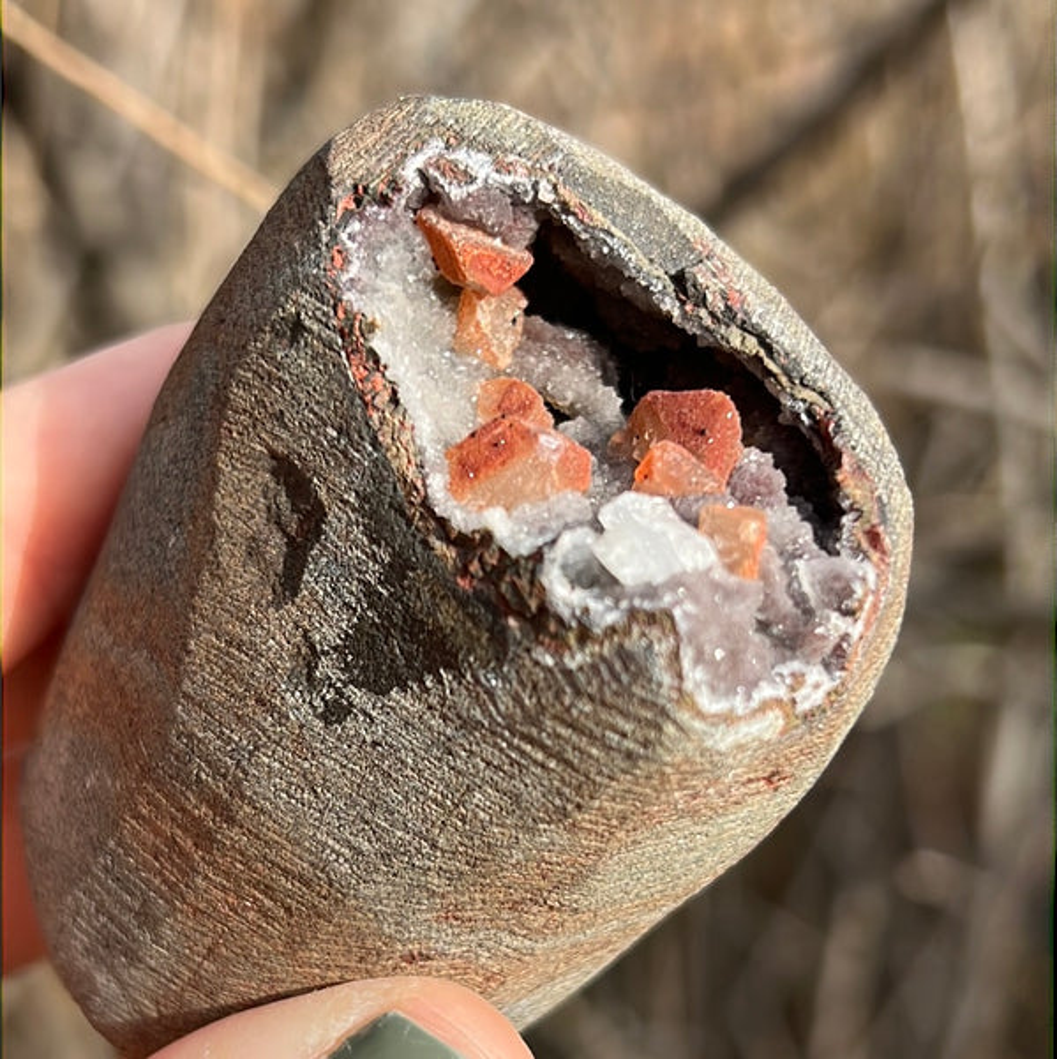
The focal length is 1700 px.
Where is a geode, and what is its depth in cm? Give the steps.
Position in the image: (454, 593)
Edges: (115, 1038), (722, 247)
Size in pixels = √((722 − 115)² + (1038 − 247)²) = 997 px
Actual size ≈ 5.4 cm
Depth = focal length × actual size / size in pixels = 1700 × 5.4 / 997 = 9.2 cm
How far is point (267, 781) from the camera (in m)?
0.10
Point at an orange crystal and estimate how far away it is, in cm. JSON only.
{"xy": [516, 465], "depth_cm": 8.7}
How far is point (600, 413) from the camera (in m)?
0.10
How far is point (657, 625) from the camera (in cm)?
8.2
